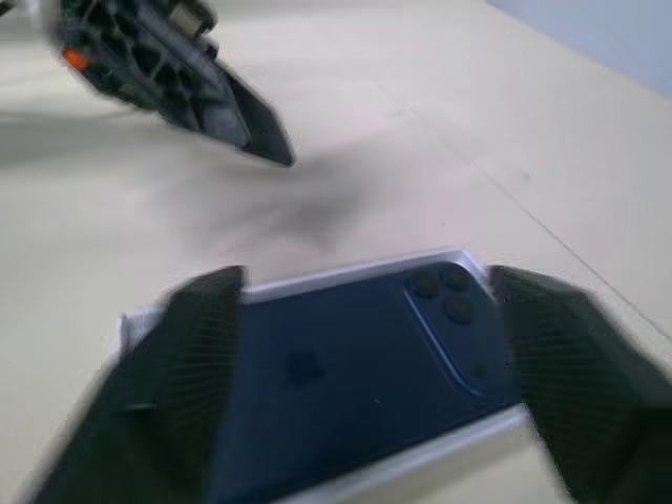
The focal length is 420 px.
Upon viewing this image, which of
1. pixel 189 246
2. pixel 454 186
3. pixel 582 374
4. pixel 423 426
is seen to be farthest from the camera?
pixel 454 186

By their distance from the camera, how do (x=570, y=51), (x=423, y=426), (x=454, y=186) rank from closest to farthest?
(x=423, y=426) → (x=454, y=186) → (x=570, y=51)

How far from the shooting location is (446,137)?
1.086ft

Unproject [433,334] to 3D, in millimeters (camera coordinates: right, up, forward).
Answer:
(47, -38, 191)

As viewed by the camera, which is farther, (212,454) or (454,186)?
(454,186)

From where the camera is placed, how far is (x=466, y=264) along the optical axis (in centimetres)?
22.9

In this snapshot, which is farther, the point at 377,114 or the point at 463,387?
the point at 377,114

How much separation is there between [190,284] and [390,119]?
0.290 m

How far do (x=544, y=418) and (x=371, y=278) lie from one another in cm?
13.7

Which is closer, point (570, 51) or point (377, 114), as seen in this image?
point (377, 114)

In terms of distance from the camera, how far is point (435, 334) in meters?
0.190

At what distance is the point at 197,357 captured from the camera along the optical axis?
0.068 meters

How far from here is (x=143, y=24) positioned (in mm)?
146

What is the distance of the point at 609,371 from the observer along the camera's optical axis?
0.201ft

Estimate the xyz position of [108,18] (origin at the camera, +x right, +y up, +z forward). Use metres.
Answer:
(-0.080, 0.084, 0.147)

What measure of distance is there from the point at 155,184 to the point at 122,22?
0.111 meters

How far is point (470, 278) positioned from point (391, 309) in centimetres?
5.2

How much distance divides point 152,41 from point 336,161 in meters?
0.157

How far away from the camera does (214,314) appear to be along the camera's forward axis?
77mm

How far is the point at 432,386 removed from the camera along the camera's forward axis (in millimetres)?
172

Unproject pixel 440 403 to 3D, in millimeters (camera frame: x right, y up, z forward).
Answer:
(44, -62, 168)

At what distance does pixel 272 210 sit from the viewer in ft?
0.802

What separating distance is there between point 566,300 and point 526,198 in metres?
0.233
